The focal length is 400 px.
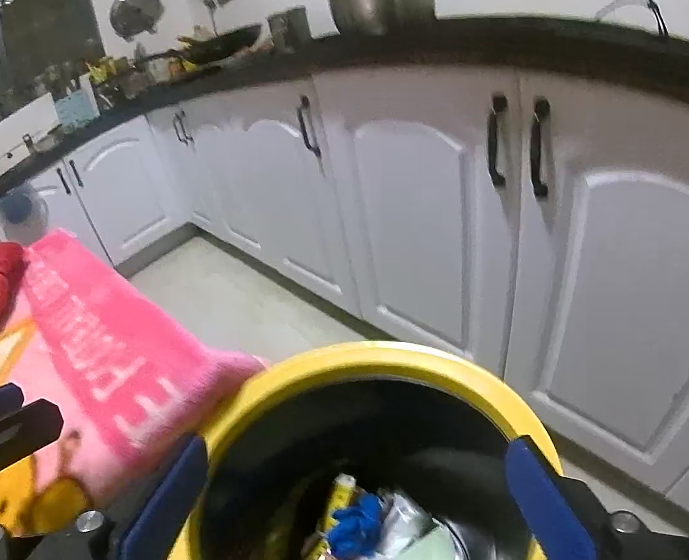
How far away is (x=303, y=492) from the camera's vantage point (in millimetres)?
375

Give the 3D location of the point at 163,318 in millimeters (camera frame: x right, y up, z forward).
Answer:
(-170, -32, 342)

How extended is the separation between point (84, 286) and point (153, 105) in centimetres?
126.1

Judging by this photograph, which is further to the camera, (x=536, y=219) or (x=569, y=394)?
(x=569, y=394)

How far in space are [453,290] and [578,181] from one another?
1.054ft

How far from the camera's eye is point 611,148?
336 millimetres

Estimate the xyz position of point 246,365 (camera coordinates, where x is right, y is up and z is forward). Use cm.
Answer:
(-8.2, -7.0, 31.7)

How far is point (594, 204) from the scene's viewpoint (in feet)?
1.270

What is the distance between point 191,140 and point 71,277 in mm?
902

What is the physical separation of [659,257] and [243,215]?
114.7 centimetres

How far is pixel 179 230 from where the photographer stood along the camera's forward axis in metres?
1.792

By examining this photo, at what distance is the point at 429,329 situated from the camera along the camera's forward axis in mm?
786

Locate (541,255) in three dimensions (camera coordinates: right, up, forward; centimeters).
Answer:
(26.6, 3.9, 48.8)

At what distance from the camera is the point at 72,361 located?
0.314 meters

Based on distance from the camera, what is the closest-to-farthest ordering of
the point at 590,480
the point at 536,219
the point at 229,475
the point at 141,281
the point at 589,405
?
1. the point at 229,475
2. the point at 536,219
3. the point at 589,405
4. the point at 590,480
5. the point at 141,281

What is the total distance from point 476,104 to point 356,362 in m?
0.358

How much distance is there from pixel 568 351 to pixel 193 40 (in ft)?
4.659

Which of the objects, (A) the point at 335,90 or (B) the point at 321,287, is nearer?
(A) the point at 335,90

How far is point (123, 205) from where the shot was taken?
155.9 cm

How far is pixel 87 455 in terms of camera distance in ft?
0.722

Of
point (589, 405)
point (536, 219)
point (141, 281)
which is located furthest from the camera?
point (141, 281)

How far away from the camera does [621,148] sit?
0.326 metres

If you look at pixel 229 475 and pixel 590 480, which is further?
pixel 590 480
